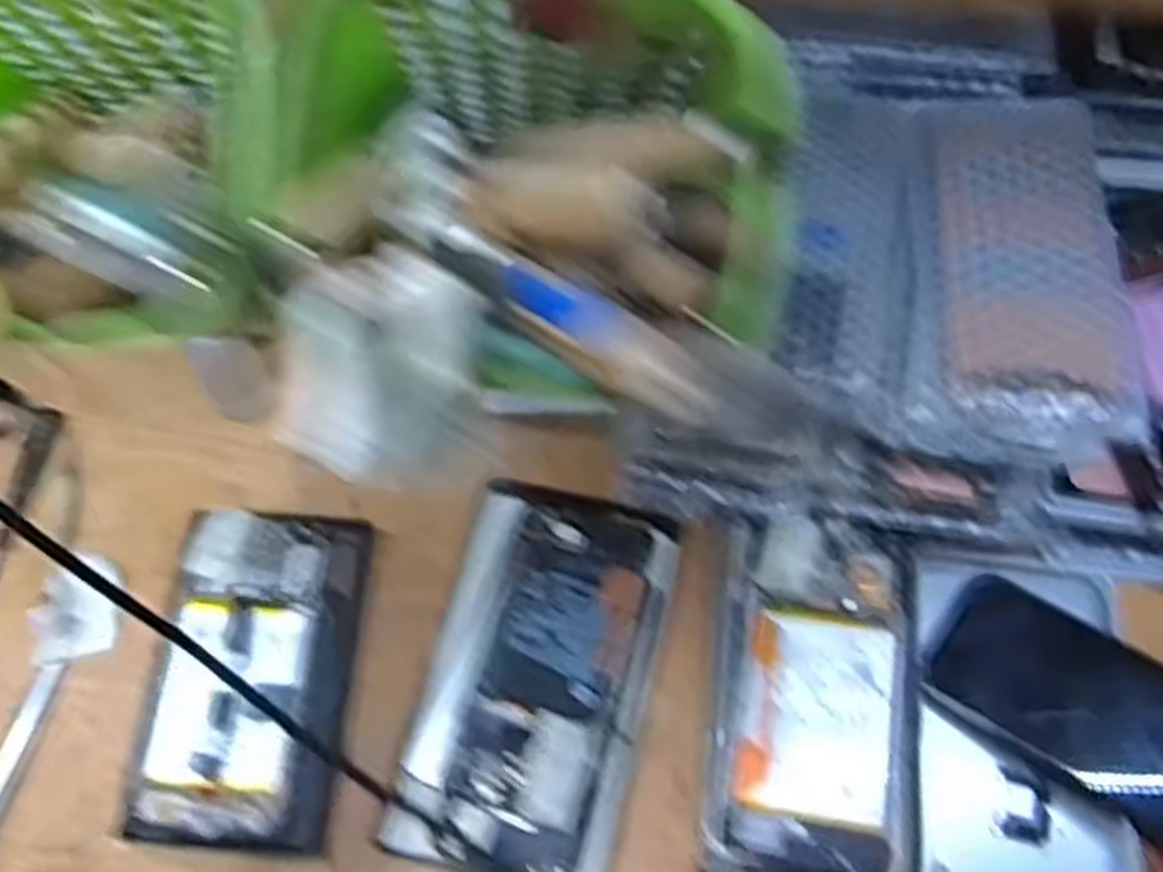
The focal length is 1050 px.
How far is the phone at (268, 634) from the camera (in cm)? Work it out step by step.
Edges: (275, 515), (219, 850)
Physical size across the view ~ 17.3 cm
Apparent size = sqrt((275 - 219)**2 + (850 - 515)**2) = 340 px
Distance from the camera = focal length * physical size / apparent size = 1050 * 17.3 / 340 = 53.4 cm
